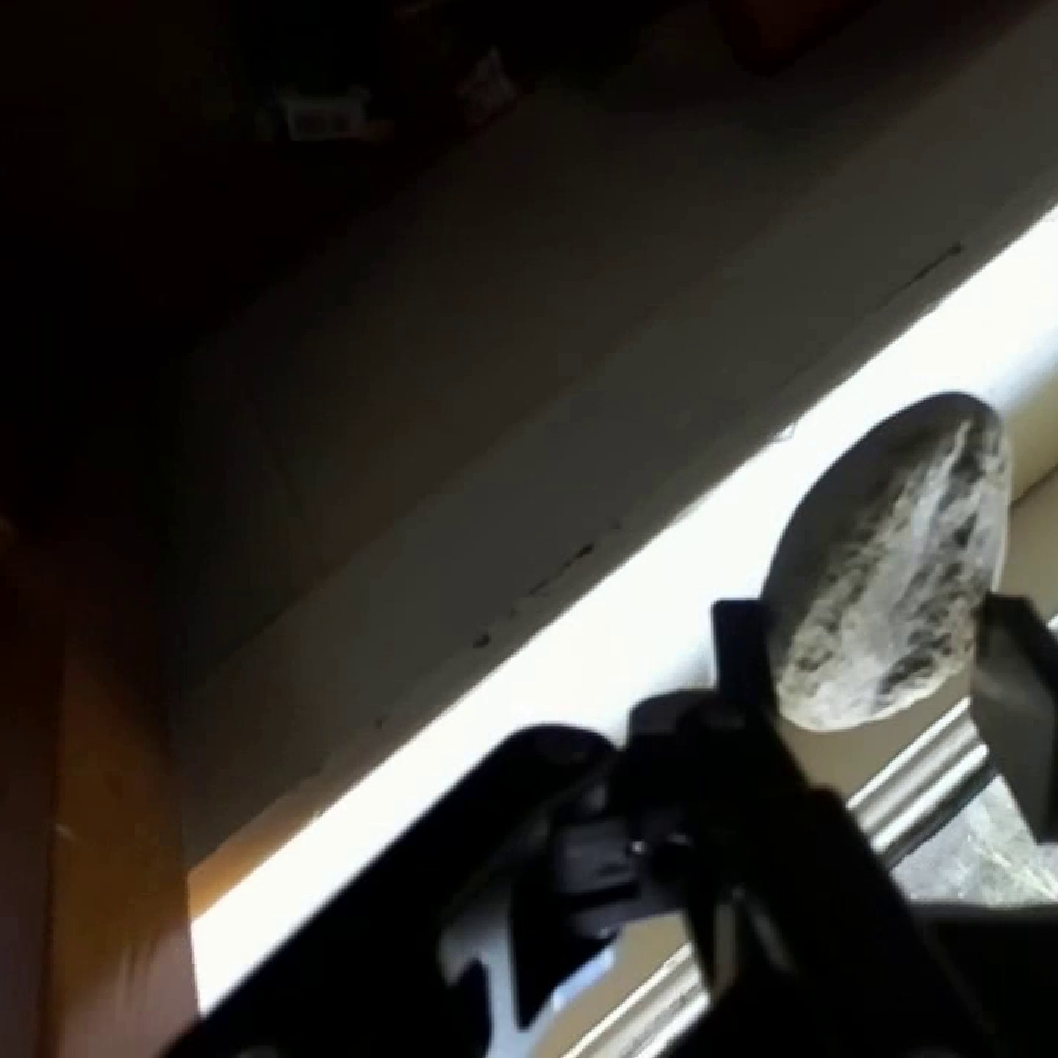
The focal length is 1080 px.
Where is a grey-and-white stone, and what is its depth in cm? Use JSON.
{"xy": [888, 556], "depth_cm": 14.9}
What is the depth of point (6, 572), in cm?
36.7
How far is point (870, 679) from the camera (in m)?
0.162
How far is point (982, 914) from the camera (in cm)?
9.7
